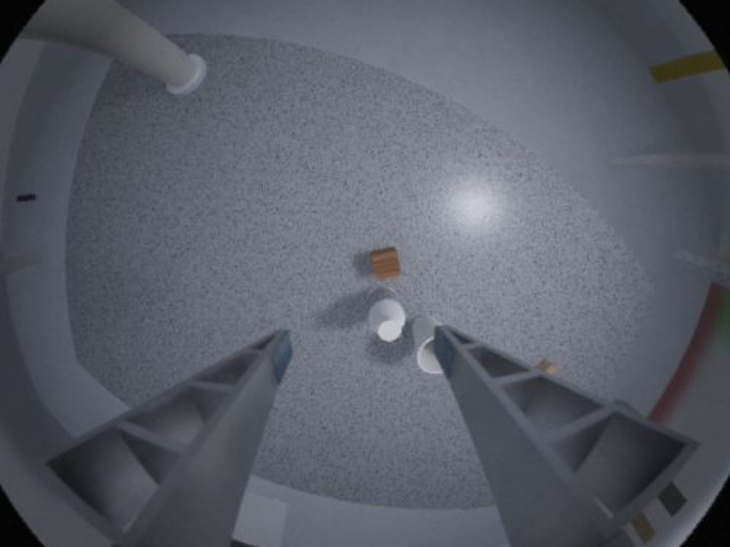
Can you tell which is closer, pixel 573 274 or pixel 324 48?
pixel 573 274

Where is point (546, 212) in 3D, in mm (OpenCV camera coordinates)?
(349, -118, 406)

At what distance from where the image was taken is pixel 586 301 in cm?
45.7

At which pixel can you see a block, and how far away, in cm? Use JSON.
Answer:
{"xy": [386, 263], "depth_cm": 38.5}

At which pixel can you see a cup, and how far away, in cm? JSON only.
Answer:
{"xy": [422, 337], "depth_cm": 37.3}

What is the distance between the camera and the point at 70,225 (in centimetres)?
37.3

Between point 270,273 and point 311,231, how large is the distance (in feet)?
0.336

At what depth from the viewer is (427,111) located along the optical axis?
0.362 m

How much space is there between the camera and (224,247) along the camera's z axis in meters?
0.410

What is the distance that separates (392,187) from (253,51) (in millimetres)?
369

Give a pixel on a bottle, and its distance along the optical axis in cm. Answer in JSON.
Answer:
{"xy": [386, 312], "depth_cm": 34.3}

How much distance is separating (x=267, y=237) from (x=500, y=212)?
40.0 cm

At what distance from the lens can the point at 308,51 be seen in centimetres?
32.7

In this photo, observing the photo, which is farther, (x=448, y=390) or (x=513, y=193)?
(x=448, y=390)

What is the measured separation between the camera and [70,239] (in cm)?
38.3

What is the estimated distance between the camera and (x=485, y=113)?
0.886 m

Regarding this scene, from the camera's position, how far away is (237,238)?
16.02 inches

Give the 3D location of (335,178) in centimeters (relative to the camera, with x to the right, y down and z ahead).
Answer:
(-4.7, -14.9, 38.8)

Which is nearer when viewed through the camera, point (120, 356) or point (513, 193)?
point (513, 193)

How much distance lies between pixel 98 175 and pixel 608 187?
6.939 feet
